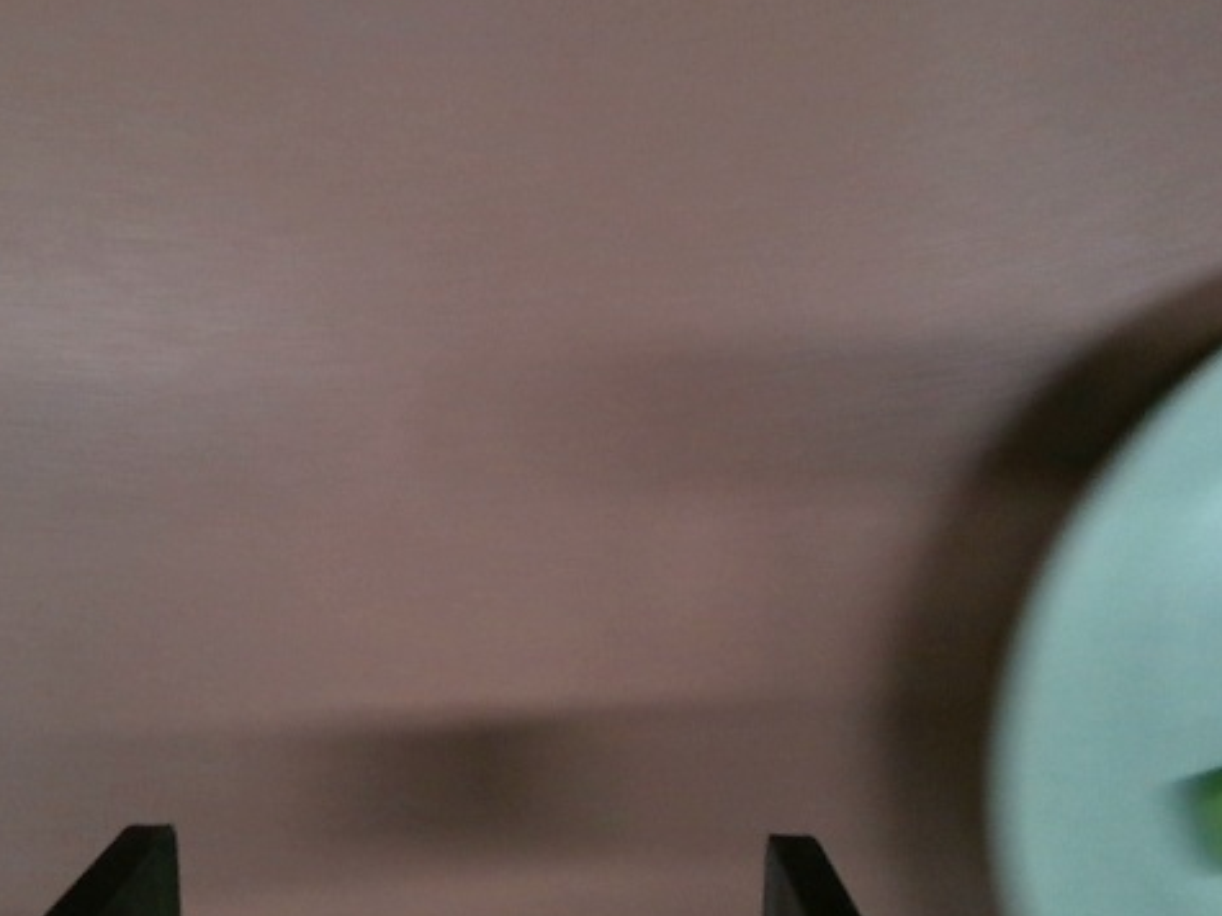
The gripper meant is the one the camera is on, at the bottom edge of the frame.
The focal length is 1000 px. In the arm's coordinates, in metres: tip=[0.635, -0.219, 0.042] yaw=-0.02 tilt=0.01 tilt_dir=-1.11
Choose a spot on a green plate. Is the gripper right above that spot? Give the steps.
Green plate: at (1182, 649)
Where the gripper would land: (485, 776)
Offset right in the image ≈ 0.145 m
Offset up in the image ≈ 0.026 m
Image right, in the arm's axes = (cos(yaw), sin(yaw)) = (cos(-0.02), sin(-0.02)) = (1.000, -0.020)
Image up, in the arm's axes = (-sin(yaw), cos(yaw)) = (0.020, 1.000)
Move = offset right × image right + offset up × image up = 0.145 × (1.000, -0.020) + 0.026 × (0.020, 1.000) = (0.146, 0.023) m
Target = tip + move = (0.635, -0.219) + (0.146, 0.023) = (0.781, -0.196) m
Distance to move = √(0.146² + 0.023²) = 0.148 m
Lined up (within 0.02 m)? 0.148 ≥ 0.02, so no
